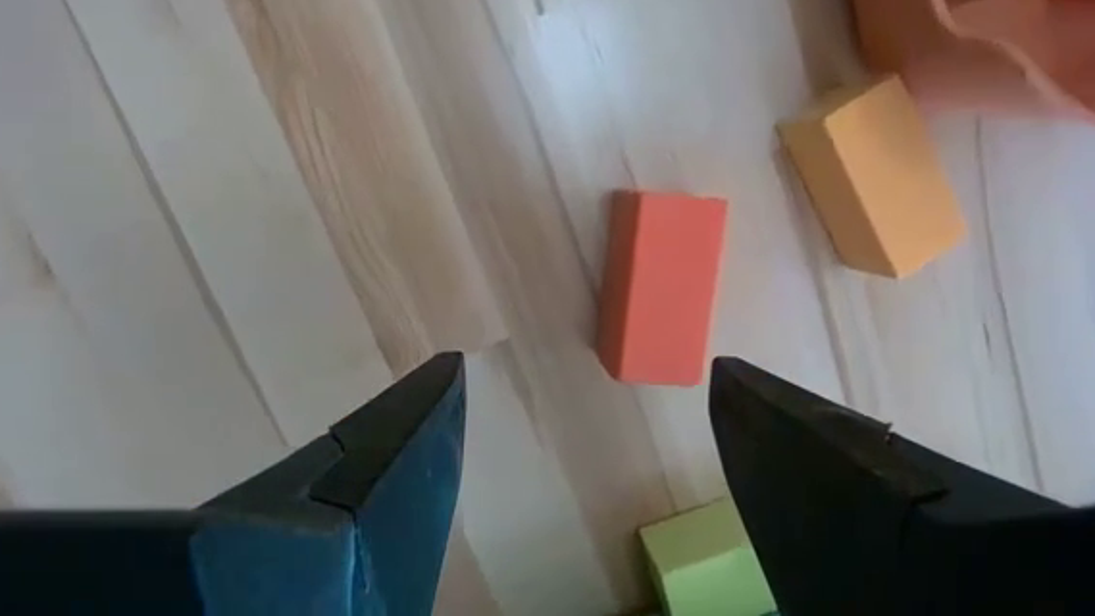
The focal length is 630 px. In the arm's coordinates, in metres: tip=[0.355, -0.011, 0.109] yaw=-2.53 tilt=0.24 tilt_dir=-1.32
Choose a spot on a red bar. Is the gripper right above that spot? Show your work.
Red bar: at (661, 283)
Spot straight below the gripper: (536, 282)
Error right in the image ≈ 0.036 m
Error up in the image ≈ 0.004 m
Image right, in the arm's axes = (cos(yaw), sin(yaw)) = (cos(-2.53), sin(-2.53)) = (-0.819, -0.574)
Image up, in the arm's axes = (-sin(yaw), cos(yaw)) = (0.574, -0.819)
Move = error right * image right + error up * image up = 0.036 * (-0.819, -0.574) + 0.004 * (0.574, -0.819) = (-0.027, -0.024) m
New position = tip + move = (0.355, -0.011) + (-0.027, -0.024) = (0.328, -0.035) m
Length of the move = sqrt((-0.027)^2 + (-0.024)^2) = 0.036 m
Lined up (within 0.02 m)? 0.036 >= 0.02, so no
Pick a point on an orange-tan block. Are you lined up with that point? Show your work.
Orange-tan block: at (874, 174)
Spot straight below the gripper: (536, 282)
Error right in the image ≈ 0.105 m
Error up in the image ≈ 0.038 m
Image right, in the arm's axes = (cos(yaw), sin(yaw)) = (cos(-2.53), sin(-2.53)) = (-0.819, -0.574)
Image up, in the arm's axes = (-sin(yaw), cos(yaw)) = (0.574, -0.819)
Move = error right * image right + error up * image up = 0.105 * (-0.819, -0.574) + 0.038 * (0.574, -0.819) = (-0.064, -0.091) m
New position = tip + move = (0.355, -0.011) + (-0.064, -0.091) = (0.291, -0.102) m
Length of the move = sqrt((-0.064)^2 + (-0.091)^2) = 0.111 m
Lined up (within 0.02 m)? 0.111 >= 0.02, so no
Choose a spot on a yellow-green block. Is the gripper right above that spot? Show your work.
Yellow-green block: at (703, 559)
Spot straight below the gripper: (536, 282)
Error right in the image ≈ 0.056 m
Error up in the image ≈ -0.093 m
Image right, in the arm's axes = (cos(yaw), sin(yaw)) = (cos(-2.53), sin(-2.53)) = (-0.819, -0.574)
Image up, in the arm's axes = (-sin(yaw), cos(yaw)) = (0.574, -0.819)
Move = error right * image right + error up * image up = 0.056 * (-0.819, -0.574) + (-0.093) * (0.574, -0.819) = (-0.099, 0.044) m
New position = tip + move = (0.355, -0.011) + (-0.099, 0.044) = (0.256, 0.033) m
Length of the move = sqrt((-0.099)^2 + 0.044^2) = 0.108 m
Lined up (within 0.02 m)? 0.108 >= 0.02, so no
